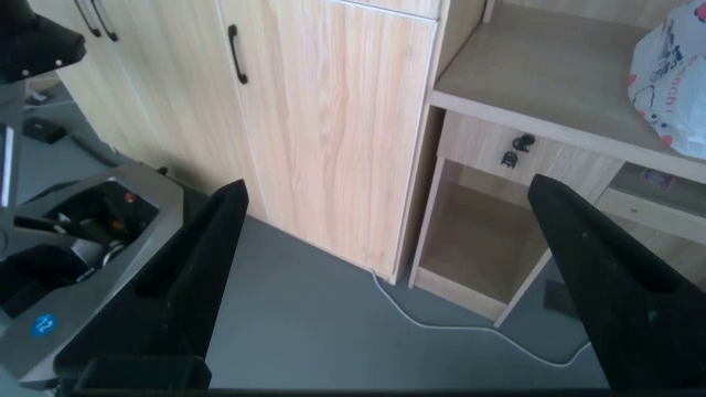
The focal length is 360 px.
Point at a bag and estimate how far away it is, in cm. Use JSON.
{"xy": [667, 70], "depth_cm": 51.9}
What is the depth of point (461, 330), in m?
1.021
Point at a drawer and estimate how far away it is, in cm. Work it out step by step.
Location: (477, 141)
Edge pixels: (442, 134), (604, 181)
Span in the image = sqrt((604 - 442)**2 + (181 - 134)**2) = 169 px
Real span ~ 27.7 cm
Distance from the camera = focal length * real span / span in the image = 360 * 27.7 / 169 = 59.0 cm
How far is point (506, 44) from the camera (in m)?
0.715
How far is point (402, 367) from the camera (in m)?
0.959
